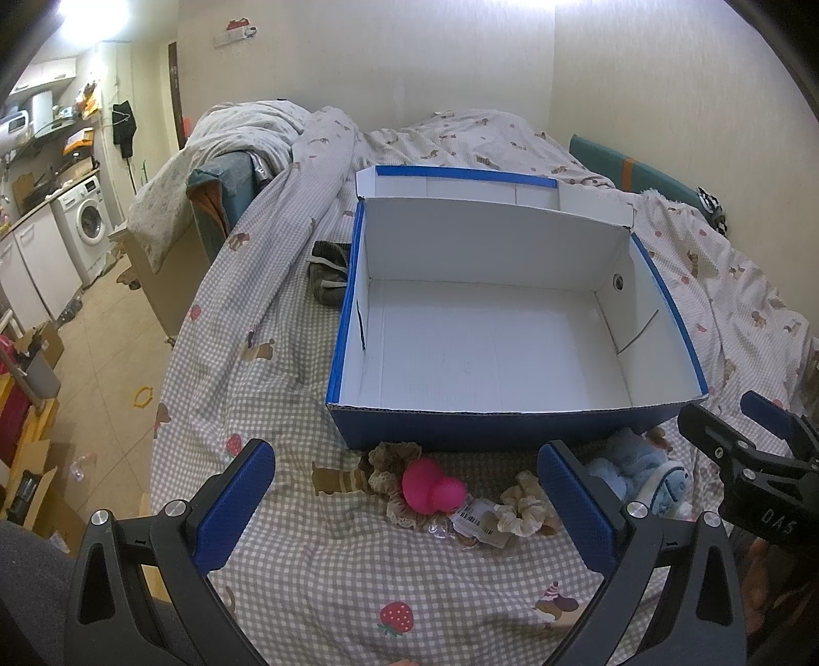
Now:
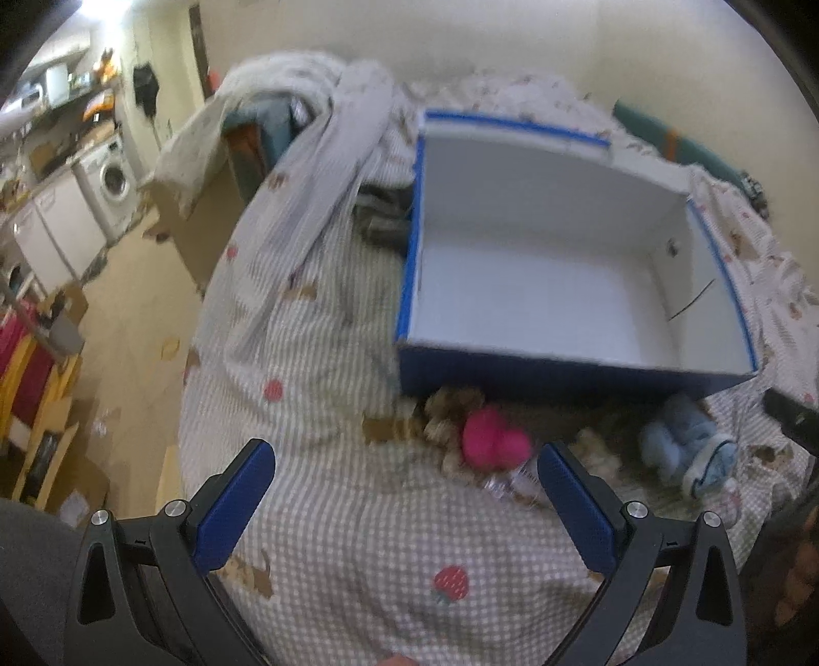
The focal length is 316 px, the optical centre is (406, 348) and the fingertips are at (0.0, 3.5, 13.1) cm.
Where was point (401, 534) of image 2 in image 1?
[348, 573]
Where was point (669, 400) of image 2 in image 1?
[612, 437]
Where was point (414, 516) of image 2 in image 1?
[360, 557]
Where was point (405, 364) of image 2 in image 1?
[344, 423]
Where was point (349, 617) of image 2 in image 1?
[307, 647]
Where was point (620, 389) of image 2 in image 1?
[553, 433]
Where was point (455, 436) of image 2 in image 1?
[395, 486]
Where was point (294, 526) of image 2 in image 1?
[254, 567]
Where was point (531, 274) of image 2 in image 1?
[473, 327]
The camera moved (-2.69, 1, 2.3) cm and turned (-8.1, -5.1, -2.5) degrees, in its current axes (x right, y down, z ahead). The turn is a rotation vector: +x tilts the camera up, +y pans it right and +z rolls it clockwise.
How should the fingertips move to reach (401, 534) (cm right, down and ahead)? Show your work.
Same point in image 1: (348, 573)
Lens distortion: too large to triangulate
Estimated depth: about 17.8 cm
Right of the camera: about -0.3 cm
Down from the camera: about 11.9 cm
From the fingertips = (right, down, depth) - fingertips = (-0.3, 11.9, 17.8) - (0.0, 3.5, 13.1) = (-0.3, 8.4, 4.7) cm
If I closed now, would that point be between the fingertips? no
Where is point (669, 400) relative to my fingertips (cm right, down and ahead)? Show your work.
Same point in image 1: (612, 437)
Lens distortion: too large to triangulate
Estimated depth: about 20.6 cm
Right of the camera: about 23.5 cm
Down from the camera: about 4.6 cm
From the fingertips = (right, down, depth) - fingertips = (23.5, 4.6, 20.6) - (0.0, 3.5, 13.1) = (23.5, 1.1, 7.5) cm
If I closed now, would that point be between the fingertips? no
